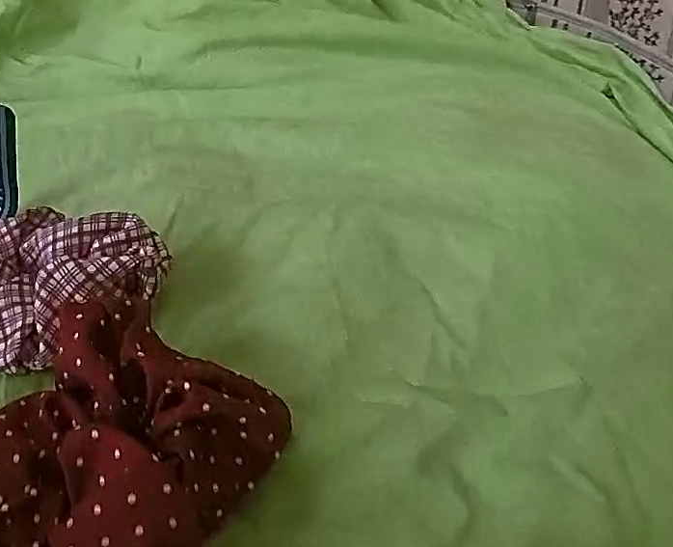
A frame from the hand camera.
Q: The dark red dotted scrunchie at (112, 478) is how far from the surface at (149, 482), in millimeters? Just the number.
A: 10
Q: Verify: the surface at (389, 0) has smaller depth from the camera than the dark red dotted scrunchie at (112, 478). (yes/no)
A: no
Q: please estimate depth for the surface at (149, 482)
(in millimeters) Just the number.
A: 120
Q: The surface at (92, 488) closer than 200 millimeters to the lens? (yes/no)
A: yes
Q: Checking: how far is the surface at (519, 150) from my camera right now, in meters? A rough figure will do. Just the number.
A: 0.30
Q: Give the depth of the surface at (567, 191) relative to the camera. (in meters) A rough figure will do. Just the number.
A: 0.27
